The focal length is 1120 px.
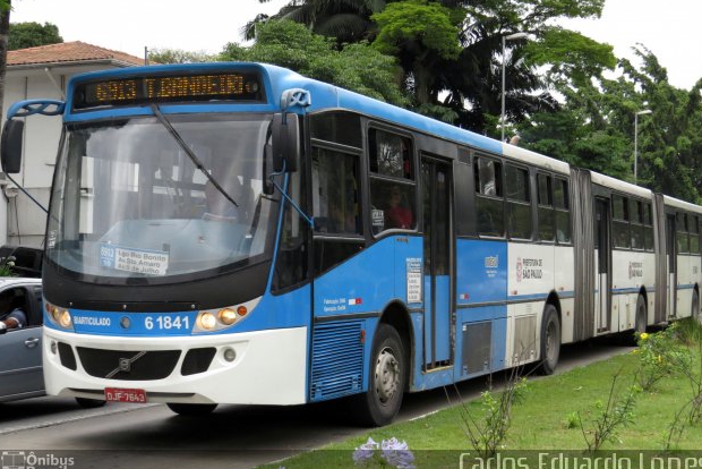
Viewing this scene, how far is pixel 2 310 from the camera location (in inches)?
468

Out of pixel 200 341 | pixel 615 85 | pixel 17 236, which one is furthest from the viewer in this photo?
pixel 615 85

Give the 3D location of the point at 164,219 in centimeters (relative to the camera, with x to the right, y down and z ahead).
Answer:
(-153, -13, 922)

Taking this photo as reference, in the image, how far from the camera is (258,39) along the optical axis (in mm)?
39646

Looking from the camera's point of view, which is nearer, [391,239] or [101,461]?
[101,461]

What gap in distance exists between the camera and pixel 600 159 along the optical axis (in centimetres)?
4813

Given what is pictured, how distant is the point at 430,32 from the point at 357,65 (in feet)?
28.9

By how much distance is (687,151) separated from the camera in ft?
213

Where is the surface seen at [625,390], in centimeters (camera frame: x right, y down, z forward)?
(317, 180, 1293)

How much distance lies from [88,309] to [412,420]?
134 inches

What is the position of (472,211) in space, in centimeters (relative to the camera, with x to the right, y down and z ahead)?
(146, -28, 1349)

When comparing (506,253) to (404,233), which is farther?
(506,253)

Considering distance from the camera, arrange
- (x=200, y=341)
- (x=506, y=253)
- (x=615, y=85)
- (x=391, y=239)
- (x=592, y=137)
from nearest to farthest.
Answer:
(x=200, y=341)
(x=391, y=239)
(x=506, y=253)
(x=592, y=137)
(x=615, y=85)

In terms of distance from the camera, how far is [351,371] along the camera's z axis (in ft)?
33.4

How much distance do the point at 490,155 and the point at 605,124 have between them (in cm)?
5268

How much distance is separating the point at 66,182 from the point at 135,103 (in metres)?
0.94

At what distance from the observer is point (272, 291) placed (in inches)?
360

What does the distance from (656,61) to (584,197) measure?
165 feet

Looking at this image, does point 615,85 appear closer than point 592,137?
No

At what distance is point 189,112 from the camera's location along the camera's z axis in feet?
31.3

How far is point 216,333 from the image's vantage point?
8.96 meters

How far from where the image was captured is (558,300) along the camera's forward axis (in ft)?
56.3

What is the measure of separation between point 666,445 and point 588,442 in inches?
22.6
